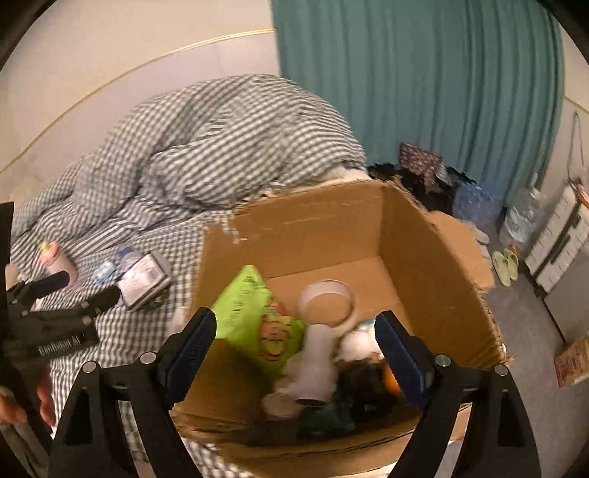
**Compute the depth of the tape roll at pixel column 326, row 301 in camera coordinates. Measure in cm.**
34

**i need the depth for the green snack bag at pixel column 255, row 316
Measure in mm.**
233

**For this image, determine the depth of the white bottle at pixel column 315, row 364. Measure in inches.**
9

